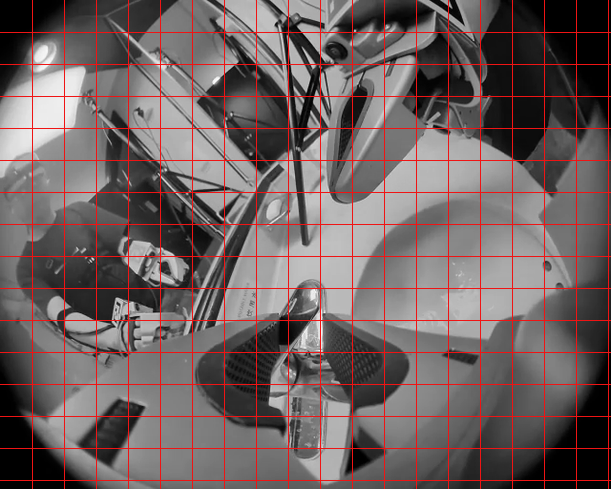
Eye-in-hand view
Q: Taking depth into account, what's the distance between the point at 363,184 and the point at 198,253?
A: approx. 33.1 inches
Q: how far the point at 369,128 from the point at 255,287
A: approx. 10.9 inches
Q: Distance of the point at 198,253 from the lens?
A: approx. 26.3 inches
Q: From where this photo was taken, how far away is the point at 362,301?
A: approx. 7.4 inches
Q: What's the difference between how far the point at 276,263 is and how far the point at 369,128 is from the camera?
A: approx. 10.6 inches
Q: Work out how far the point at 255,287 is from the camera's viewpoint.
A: approx. 10.2 inches
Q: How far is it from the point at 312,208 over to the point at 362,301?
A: approx. 11.2 inches
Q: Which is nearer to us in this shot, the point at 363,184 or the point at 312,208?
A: the point at 363,184
